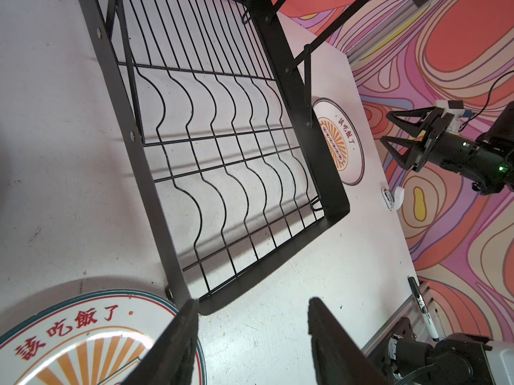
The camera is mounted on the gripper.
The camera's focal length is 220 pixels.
If the lettered plate @ <88, 340> were nudged away from the picture's centre line, which way would it travel, left or right? -> Left
If the image is split into two equal columns numbered 0 and 1 from the left, which holds the lettered plate @ <88, 340>, column 1 or column 0? -> Column 0
